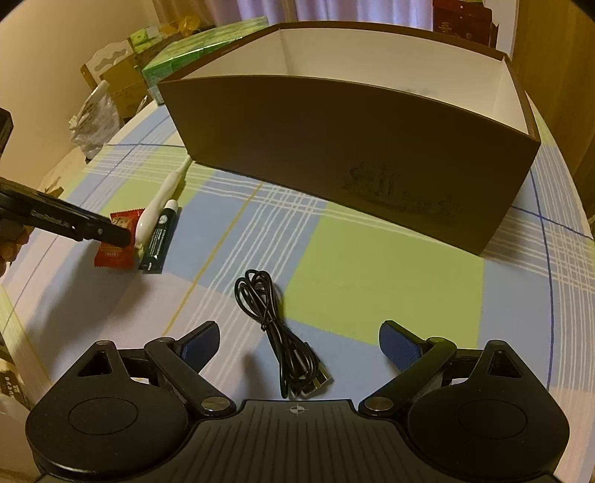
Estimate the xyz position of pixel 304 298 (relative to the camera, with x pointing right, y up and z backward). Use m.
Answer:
(0.005, -0.029, -0.200)

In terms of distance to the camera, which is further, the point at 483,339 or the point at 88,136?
the point at 88,136

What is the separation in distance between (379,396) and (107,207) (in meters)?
0.386

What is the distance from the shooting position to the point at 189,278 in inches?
8.86

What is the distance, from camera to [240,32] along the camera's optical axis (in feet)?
1.320

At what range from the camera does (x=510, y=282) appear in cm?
17.6

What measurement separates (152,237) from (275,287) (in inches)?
5.30

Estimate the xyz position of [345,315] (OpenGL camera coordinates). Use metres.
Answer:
(0.034, -0.040, -0.188)

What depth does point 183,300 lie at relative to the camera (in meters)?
0.213

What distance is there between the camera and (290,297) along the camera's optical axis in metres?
0.202

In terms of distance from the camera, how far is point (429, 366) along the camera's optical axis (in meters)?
0.072

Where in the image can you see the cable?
(277,336)

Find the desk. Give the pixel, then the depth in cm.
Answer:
(372, 260), 20.9 cm

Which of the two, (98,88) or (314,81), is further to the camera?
(98,88)

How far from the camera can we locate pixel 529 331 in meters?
0.151

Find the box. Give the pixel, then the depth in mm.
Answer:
(353,148), 185 mm

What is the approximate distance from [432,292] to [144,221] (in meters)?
0.262

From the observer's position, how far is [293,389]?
148 mm

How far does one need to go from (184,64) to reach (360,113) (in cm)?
44.8

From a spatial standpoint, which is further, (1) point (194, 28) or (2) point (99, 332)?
(1) point (194, 28)
